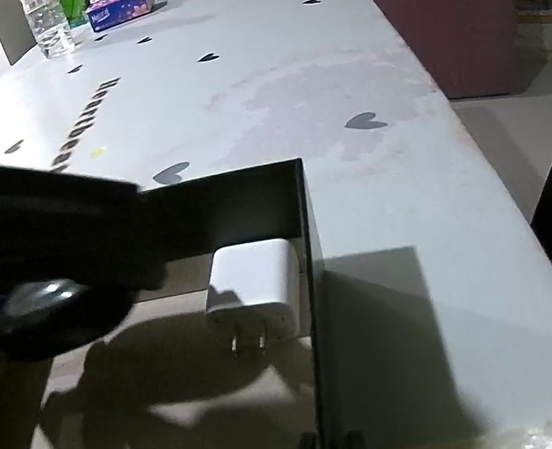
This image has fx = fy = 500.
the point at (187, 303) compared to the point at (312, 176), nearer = point at (187, 303)
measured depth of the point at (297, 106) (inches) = 16.4
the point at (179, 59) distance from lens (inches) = 23.6
